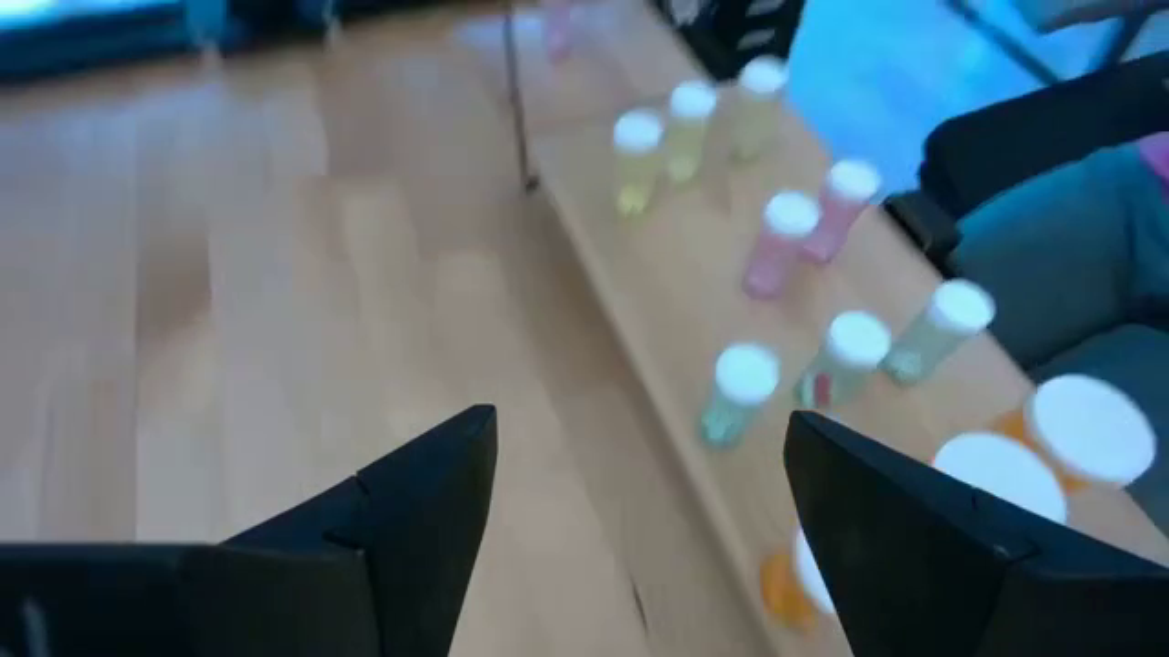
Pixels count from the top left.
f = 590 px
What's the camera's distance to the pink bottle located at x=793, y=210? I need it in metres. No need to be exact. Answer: 0.30 metres
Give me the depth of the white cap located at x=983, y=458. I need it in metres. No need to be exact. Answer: 0.23 metres
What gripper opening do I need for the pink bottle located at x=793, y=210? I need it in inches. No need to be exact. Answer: 1 inch
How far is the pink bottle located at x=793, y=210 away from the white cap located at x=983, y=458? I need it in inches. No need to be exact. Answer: 6 inches
